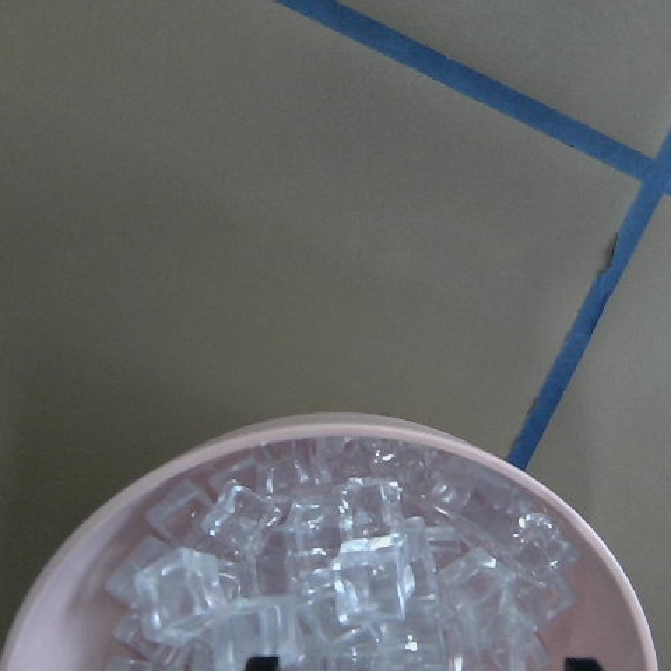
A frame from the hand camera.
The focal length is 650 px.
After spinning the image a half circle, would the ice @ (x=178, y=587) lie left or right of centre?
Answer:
right
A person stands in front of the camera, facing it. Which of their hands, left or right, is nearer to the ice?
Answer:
right
